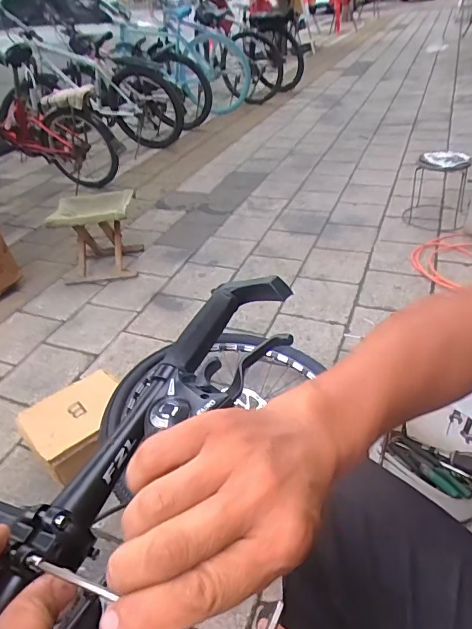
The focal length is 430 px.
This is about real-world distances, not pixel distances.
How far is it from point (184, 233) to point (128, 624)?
1.921 metres

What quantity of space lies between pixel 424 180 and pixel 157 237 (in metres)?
1.345

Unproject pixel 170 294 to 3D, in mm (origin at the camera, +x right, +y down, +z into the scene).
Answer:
(-250, -76, 1651)

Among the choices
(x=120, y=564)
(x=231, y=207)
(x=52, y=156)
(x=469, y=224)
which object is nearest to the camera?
(x=120, y=564)

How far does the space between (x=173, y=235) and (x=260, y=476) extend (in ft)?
6.173

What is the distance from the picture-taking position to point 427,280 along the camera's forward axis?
1.545m

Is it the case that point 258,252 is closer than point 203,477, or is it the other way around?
point 203,477

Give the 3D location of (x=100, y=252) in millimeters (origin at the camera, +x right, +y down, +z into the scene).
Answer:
(-575, -264, 1817)

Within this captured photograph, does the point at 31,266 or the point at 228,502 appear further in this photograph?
the point at 31,266

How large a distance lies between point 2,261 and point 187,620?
67.33 inches

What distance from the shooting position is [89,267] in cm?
177.5

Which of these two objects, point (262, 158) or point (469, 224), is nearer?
point (469, 224)

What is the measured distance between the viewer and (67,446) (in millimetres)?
1021

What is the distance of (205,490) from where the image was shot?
0.208 metres

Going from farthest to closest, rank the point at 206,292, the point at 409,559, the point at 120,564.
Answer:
the point at 206,292 > the point at 409,559 > the point at 120,564

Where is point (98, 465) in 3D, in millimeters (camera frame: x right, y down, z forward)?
(-97, 106, 303)

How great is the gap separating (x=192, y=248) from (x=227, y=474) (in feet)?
6.051

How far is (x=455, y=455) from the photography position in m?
0.975

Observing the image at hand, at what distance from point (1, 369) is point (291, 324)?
96.5cm

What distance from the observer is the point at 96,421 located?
3.556 feet

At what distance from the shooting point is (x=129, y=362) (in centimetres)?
138.8

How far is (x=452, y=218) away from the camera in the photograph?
79.84 inches

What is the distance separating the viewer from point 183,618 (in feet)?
0.618
